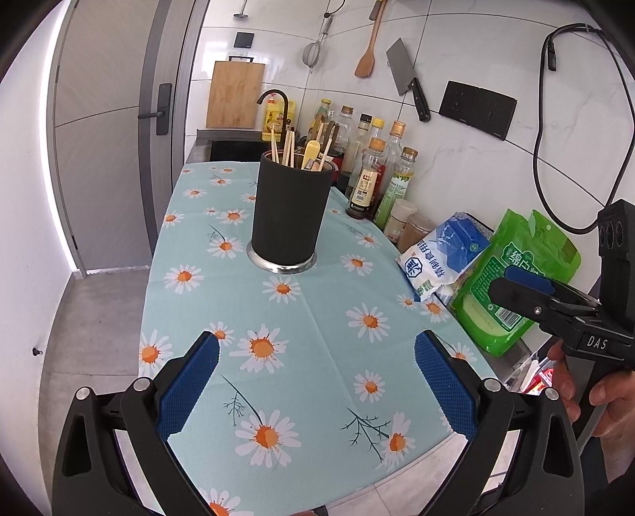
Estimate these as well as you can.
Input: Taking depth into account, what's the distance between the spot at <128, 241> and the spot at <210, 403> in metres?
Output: 1.543 m
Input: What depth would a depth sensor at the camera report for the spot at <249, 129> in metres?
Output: 1.105 m
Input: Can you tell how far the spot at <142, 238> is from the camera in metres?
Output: 1.261 m
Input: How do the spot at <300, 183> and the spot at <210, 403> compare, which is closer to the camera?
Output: the spot at <210, 403>
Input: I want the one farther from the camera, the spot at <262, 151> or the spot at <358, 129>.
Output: the spot at <262, 151>
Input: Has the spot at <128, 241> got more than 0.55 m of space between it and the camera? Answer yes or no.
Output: yes
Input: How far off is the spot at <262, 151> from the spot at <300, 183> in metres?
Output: 1.010 m
